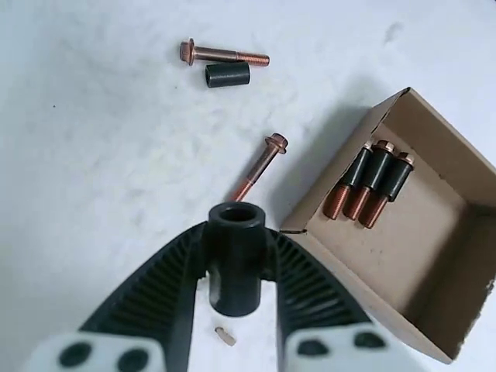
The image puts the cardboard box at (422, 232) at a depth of 31.2 centimeters.
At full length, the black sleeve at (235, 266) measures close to 4.1 centimeters.
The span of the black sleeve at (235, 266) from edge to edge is 2.2 centimeters.
